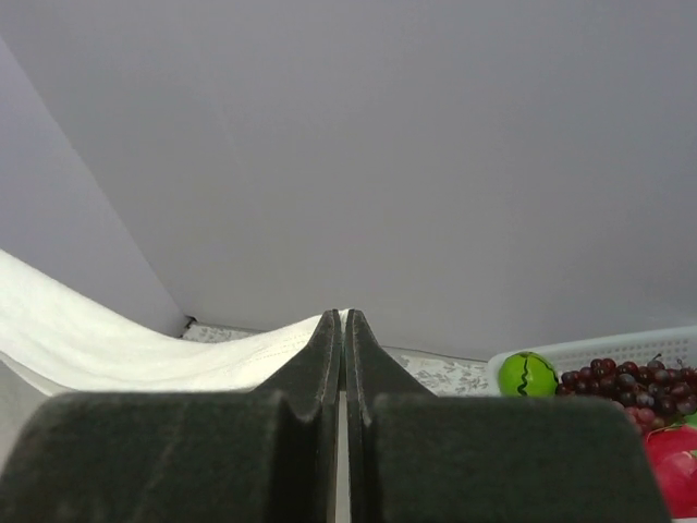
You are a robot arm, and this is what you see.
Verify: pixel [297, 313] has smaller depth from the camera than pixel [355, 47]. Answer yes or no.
no
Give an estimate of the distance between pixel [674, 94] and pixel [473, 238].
~11.8 inches
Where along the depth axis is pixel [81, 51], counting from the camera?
~27.9 inches
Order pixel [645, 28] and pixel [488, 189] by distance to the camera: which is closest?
pixel [645, 28]
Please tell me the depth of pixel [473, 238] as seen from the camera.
~26.3 inches
